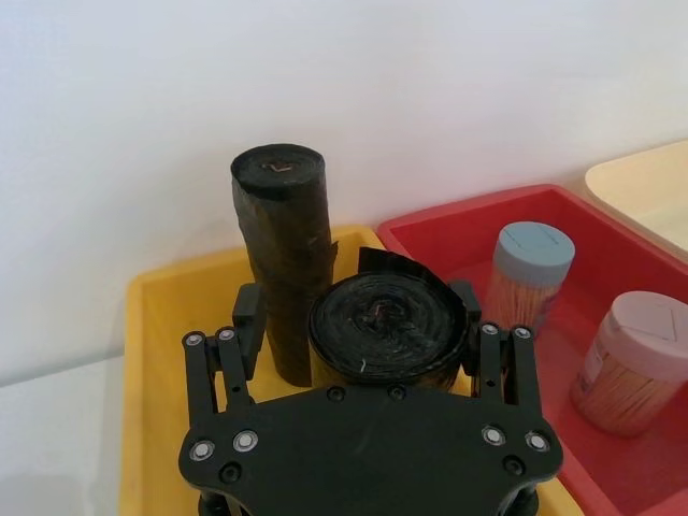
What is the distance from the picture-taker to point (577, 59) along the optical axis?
1.170 ft

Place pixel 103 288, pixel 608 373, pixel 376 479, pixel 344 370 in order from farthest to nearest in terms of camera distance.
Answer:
pixel 103 288, pixel 608 373, pixel 344 370, pixel 376 479

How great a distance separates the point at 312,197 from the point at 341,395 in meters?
0.11

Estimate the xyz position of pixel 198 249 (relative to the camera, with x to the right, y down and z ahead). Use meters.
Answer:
(-0.106, -0.001, 0.303)

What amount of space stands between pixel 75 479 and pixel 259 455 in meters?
0.22

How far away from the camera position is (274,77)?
0.27 meters

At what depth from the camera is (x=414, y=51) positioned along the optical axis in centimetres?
29.6

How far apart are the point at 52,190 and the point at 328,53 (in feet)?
0.61

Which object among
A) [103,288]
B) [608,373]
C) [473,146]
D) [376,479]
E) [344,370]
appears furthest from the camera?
[473,146]

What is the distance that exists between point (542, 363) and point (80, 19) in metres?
0.35

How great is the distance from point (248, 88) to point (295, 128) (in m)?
0.04

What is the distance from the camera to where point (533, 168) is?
0.41 meters

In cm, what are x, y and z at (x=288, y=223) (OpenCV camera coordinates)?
(-2.7, -1.3, 19.9)

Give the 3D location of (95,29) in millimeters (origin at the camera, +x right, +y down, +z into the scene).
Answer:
(-129, -114, 216)

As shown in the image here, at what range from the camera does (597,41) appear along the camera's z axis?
0.35 metres

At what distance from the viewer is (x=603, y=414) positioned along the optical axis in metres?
0.26

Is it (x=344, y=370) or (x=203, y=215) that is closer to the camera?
(x=344, y=370)

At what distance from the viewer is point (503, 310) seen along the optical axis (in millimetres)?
305

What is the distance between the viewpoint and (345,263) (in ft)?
1.08

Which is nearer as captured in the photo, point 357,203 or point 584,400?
point 584,400

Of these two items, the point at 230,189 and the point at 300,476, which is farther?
the point at 230,189

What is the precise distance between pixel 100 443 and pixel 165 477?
96mm

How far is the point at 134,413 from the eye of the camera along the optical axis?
8.24 inches
